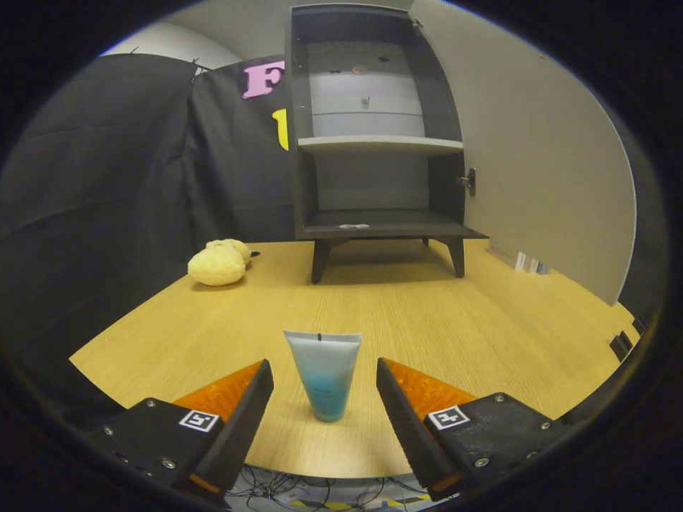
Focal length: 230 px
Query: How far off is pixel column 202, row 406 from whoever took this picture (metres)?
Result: 0.07 m
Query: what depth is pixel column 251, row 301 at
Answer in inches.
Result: 17 in
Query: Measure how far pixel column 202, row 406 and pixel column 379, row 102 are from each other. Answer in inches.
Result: 32 in
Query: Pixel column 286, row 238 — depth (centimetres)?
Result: 95 cm
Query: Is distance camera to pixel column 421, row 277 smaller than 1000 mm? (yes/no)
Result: yes
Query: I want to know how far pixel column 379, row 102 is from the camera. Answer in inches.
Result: 22 in
